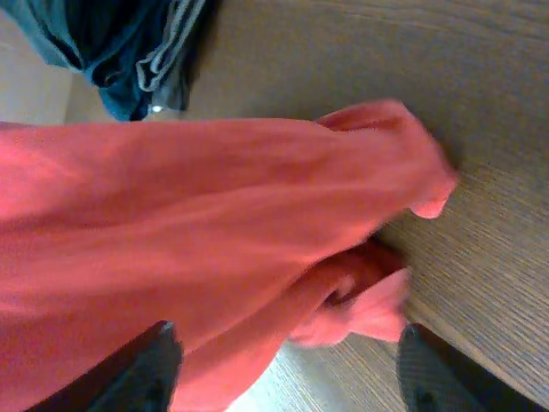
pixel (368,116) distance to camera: 21.9 centimeters
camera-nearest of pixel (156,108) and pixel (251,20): pixel (251,20)
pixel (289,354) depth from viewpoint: 25.7 centimeters
